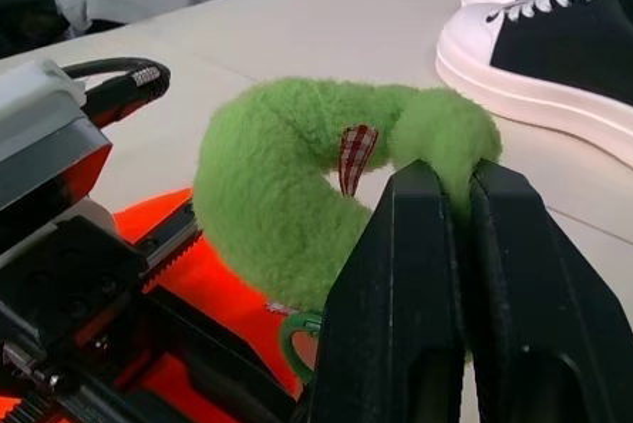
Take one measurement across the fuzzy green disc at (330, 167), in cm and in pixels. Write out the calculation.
Actual size ≈ 5.3 cm
Opposite edges: (214, 247), (445, 88)
Apparent size = √((445 − 214)² + (247 − 88)²) = 280 px
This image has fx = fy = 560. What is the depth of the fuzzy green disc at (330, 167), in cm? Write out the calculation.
Distance from the camera = focal length × actual size / apparent size = 560 × 5.3 / 280 = 10.6 cm
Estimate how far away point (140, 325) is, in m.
0.166
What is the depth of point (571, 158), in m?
0.356
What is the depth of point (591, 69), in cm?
35.6
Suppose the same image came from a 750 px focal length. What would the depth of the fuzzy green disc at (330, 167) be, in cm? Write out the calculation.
Distance from the camera = focal length × actual size / apparent size = 750 × 5.3 / 280 = 14.2 cm
